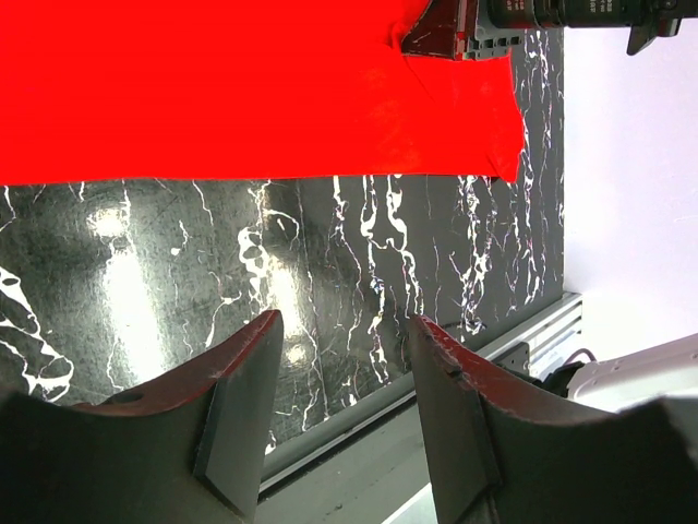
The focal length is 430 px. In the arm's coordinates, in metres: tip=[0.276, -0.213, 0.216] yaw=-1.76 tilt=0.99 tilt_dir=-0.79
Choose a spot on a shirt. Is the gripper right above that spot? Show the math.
Shirt: at (218, 87)
Where the gripper would land: (161, 267)
Gap right in the picture ≈ 0.041 m
Gap up in the picture ≈ 0.131 m
Picture right, in the arm's axes = (cos(yaw), sin(yaw)) = (cos(-1.76), sin(-1.76)) = (-0.188, -0.982)
Picture up, in the arm's axes = (-sin(yaw), cos(yaw)) = (0.982, -0.188)
Move = gap right × picture right + gap up × picture up = 0.041 × (-0.188, -0.982) + 0.131 × (0.982, -0.188) = (0.121, -0.065) m
Goal = tip + move = (0.276, -0.213) + (0.121, -0.065) = (0.397, -0.278) m
Distance to move = √(0.121² + (-0.065)²) = 0.137 m
Lined up (within 0.02 m)? 0.137 ≥ 0.02, so no
